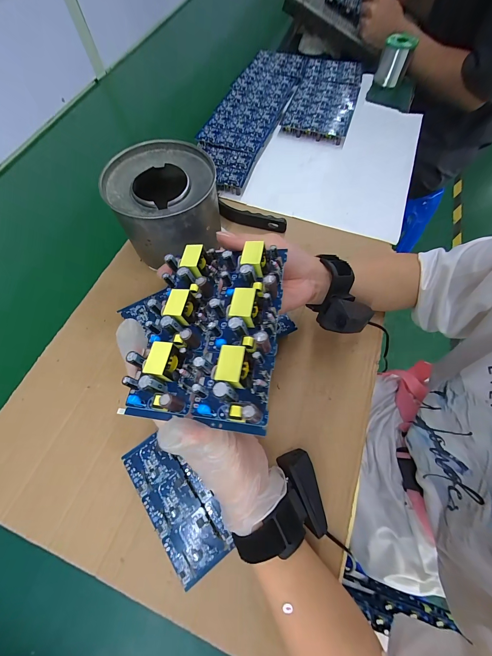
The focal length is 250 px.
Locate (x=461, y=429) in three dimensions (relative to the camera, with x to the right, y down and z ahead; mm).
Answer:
(234, 109, 275)

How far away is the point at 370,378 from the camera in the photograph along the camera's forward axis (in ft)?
1.061

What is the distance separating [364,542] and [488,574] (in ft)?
0.677

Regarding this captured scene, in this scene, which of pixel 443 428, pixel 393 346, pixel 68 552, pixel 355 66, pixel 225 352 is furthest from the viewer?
pixel 393 346

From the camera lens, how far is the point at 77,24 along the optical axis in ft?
1.951

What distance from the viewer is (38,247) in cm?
42.0

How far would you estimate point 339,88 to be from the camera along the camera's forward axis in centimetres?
57.8

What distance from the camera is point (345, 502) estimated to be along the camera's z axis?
271 mm

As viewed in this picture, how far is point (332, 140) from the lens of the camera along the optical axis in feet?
1.701

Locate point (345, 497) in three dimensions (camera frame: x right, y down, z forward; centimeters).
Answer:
(10.7, 18.2, 27.2)

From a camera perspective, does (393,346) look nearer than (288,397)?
No

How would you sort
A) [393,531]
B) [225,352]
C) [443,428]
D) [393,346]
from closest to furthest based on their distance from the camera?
1. [225,352]
2. [443,428]
3. [393,531]
4. [393,346]

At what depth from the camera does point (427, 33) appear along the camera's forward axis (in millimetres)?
565

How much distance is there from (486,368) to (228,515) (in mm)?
278

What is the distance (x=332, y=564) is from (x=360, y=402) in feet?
0.532

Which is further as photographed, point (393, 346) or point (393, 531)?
point (393, 346)

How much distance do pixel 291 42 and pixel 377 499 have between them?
3.950 feet

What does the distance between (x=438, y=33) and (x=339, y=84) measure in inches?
8.87

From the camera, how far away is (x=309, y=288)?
0.842ft

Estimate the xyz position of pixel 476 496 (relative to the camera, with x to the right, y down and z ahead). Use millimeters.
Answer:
(241, 175, 265)

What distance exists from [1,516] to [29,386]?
135 millimetres

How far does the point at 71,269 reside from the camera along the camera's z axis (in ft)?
1.475

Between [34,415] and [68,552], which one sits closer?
[68,552]
